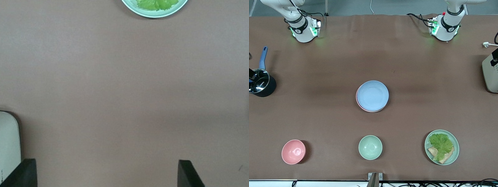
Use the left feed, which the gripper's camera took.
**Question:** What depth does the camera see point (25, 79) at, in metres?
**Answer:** 0.622

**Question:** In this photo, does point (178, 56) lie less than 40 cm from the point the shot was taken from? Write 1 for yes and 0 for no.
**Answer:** 0

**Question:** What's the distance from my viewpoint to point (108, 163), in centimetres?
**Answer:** 65.8

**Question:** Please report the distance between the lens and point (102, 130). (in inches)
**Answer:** 25.4

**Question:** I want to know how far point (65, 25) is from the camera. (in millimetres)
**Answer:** 606

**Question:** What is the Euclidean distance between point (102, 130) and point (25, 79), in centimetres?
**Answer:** 24.4

